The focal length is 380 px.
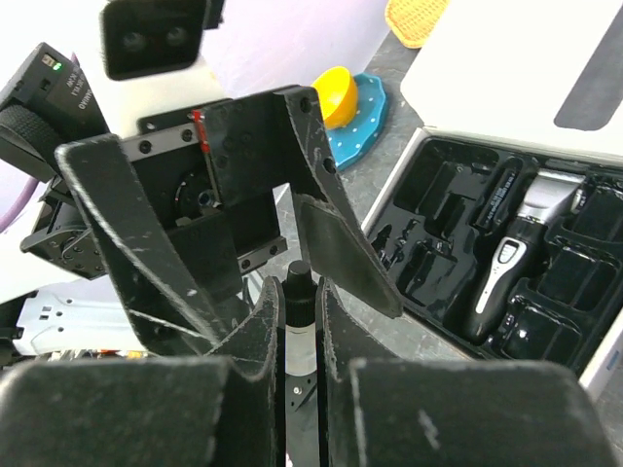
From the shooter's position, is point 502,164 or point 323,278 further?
point 502,164

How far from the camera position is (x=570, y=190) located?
0.34 m

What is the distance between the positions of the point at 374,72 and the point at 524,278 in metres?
0.49

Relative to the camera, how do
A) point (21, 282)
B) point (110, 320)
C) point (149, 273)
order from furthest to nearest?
1. point (110, 320)
2. point (21, 282)
3. point (149, 273)

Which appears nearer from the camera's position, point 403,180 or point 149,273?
point 149,273

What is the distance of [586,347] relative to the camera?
0.28 m

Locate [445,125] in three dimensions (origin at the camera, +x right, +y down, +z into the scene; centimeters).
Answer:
(15.9, -12.7, 44.4)

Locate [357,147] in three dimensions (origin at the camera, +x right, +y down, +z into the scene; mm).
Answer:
(79, -142, 622)

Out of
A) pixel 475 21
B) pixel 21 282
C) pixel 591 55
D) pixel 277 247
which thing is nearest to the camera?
pixel 277 247

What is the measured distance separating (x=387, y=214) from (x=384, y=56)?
365mm

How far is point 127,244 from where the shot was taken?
0.459 ft

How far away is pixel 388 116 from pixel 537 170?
290 mm

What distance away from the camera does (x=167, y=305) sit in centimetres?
16.9

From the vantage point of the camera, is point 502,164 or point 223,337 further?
point 502,164

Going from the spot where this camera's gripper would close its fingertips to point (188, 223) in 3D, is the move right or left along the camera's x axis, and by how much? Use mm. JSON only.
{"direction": "left", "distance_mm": 56}

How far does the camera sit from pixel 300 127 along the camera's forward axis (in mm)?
187

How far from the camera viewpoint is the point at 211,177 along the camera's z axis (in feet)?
0.61

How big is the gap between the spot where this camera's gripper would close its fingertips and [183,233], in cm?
6.8

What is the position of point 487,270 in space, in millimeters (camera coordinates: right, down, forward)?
(169, 35, 361)

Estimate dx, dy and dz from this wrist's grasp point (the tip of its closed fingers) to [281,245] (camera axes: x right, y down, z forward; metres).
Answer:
(-0.015, -0.014, 0.083)

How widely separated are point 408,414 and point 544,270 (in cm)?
36.0

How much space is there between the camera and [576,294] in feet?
1.00

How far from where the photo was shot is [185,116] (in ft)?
0.57

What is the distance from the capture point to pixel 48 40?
1.700ft

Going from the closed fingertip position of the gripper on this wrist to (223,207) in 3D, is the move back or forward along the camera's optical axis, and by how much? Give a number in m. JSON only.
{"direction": "forward", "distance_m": 0.044}

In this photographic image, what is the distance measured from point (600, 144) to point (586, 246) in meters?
0.09

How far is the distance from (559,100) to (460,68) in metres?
0.14
